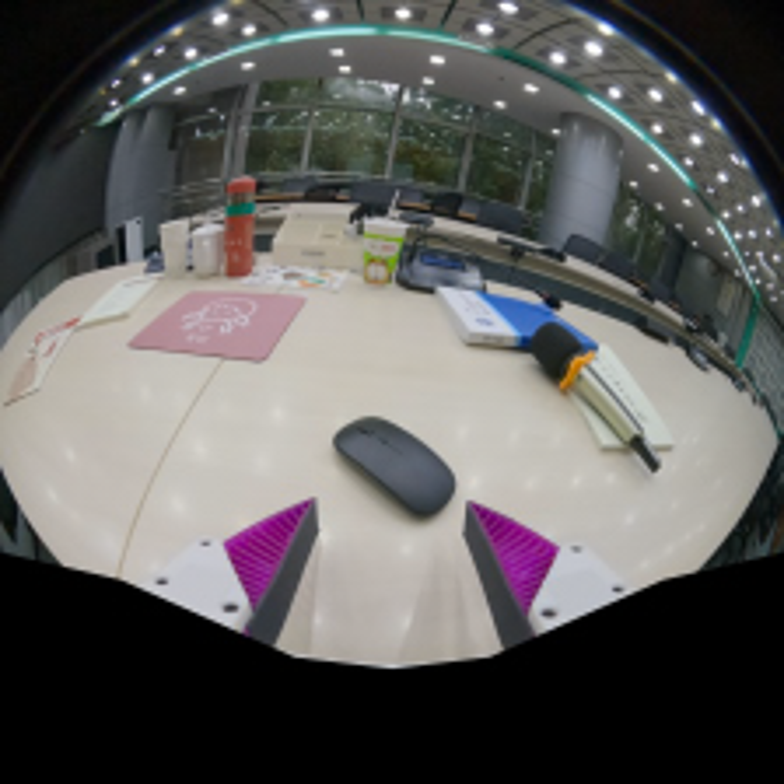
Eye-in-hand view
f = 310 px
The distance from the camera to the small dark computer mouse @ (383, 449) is 24.6 cm.
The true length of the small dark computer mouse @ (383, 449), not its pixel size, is 10.4 cm.
